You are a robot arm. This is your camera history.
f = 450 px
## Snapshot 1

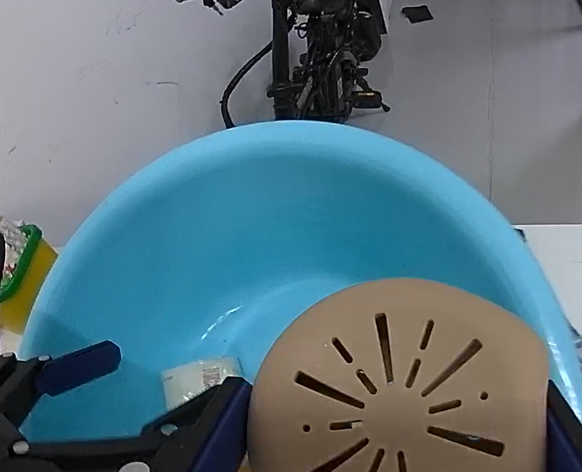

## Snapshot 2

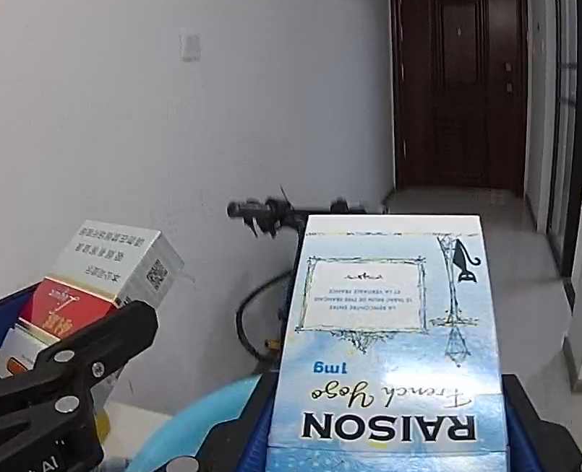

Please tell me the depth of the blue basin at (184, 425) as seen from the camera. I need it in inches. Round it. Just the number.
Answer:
13
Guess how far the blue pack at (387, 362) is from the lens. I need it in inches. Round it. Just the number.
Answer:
4
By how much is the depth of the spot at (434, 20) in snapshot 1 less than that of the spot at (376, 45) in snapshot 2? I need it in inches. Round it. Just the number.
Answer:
40
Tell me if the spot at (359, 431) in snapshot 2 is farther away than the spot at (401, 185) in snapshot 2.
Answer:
No
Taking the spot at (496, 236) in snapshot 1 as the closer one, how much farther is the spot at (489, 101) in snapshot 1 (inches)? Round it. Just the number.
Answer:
57
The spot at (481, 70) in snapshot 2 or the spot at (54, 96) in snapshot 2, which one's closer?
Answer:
spot at (54, 96) in snapshot 2
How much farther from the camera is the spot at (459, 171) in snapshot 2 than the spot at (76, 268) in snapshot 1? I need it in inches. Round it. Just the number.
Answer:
144
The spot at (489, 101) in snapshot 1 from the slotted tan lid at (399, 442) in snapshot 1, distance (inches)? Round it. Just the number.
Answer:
71
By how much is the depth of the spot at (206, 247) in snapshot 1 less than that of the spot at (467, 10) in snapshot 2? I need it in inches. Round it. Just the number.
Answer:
120
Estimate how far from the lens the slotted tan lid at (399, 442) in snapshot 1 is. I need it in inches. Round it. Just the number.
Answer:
4
